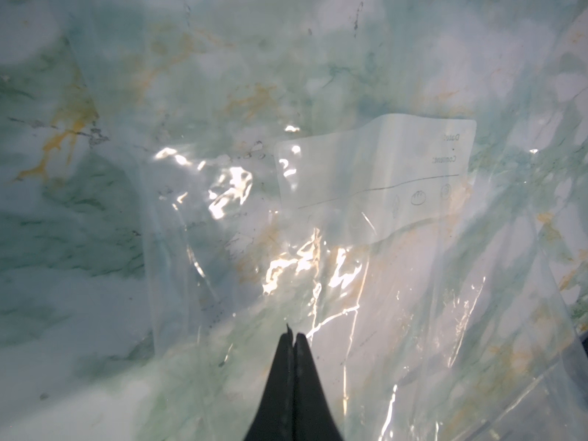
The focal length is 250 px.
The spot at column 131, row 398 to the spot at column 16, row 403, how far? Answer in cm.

About 3.9 centimeters.

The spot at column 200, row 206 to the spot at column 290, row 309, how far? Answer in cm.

About 6.9 centimeters.

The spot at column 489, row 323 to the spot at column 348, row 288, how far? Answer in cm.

About 13.7 centimeters.

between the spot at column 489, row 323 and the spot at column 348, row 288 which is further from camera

The spot at column 489, row 323.

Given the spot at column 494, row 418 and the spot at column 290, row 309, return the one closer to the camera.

The spot at column 290, row 309.

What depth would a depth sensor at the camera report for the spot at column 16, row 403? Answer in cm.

About 9.7 centimeters.

